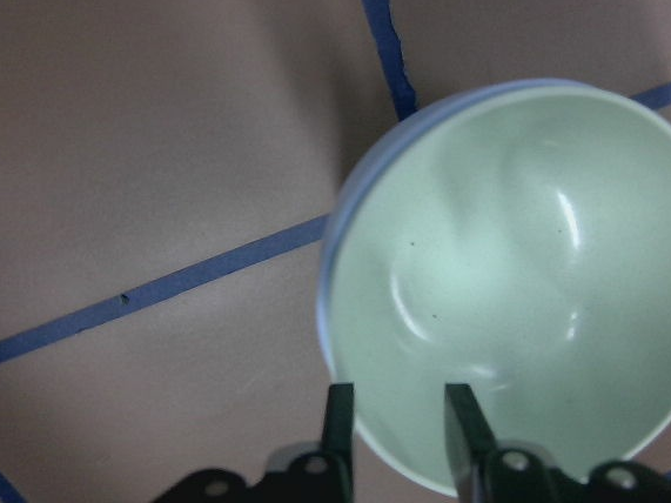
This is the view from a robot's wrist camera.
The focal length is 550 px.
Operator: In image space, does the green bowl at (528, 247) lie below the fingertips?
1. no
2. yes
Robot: 1.
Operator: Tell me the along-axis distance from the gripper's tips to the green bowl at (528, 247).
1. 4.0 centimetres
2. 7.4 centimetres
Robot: 2.
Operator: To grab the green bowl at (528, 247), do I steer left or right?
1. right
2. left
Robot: 1.
